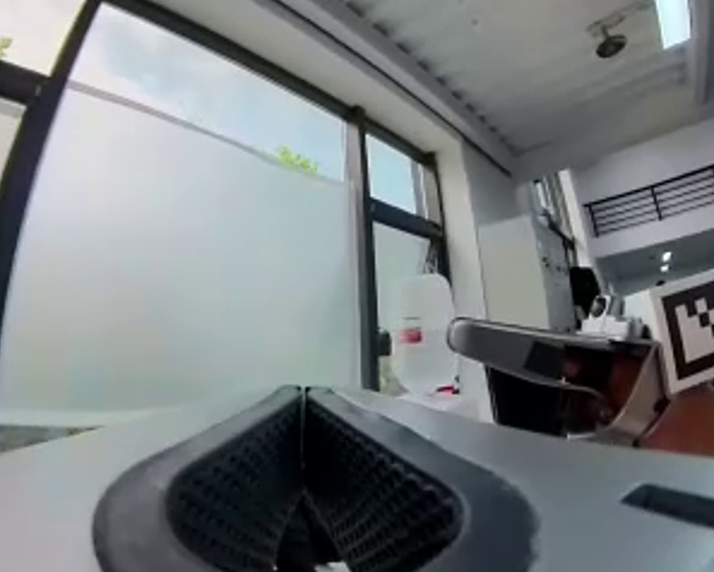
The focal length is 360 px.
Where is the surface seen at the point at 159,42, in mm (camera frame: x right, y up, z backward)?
(-955, 1171, -1323)

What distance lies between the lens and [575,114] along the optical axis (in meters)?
3.10

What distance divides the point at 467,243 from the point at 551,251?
0.67 m

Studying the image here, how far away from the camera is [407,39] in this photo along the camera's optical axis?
2.12 m

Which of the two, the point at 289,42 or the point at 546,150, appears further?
the point at 546,150

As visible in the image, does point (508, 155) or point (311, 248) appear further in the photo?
point (508, 155)

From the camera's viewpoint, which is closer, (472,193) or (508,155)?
(472,193)

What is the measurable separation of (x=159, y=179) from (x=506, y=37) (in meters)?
2.46

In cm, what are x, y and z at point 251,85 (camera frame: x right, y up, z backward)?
(-58.5, 112.5, -175.4)

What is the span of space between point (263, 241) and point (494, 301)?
1.76 m

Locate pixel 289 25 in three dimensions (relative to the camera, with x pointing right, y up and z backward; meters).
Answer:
(-0.326, 1.363, -1.545)

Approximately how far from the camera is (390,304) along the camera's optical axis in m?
2.40

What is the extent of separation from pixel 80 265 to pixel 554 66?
3371 millimetres

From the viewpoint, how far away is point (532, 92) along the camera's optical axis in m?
2.77

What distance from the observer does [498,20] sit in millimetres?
1944

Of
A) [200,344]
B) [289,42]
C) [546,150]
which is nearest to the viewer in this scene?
[200,344]

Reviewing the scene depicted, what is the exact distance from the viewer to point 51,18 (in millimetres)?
908

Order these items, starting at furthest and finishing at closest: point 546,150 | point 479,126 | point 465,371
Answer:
point 546,150
point 479,126
point 465,371

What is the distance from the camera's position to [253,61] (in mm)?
1730

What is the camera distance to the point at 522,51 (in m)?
2.26

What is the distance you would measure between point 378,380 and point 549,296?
53.13 inches

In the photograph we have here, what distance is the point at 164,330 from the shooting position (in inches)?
50.56

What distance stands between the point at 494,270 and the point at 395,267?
757 millimetres
